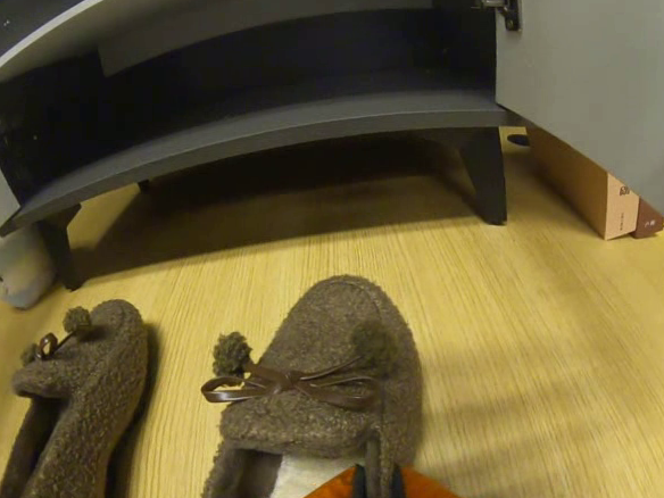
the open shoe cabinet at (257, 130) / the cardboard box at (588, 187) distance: 0.303 m.
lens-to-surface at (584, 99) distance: 0.136 m.
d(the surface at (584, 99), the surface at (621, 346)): 0.191 m.
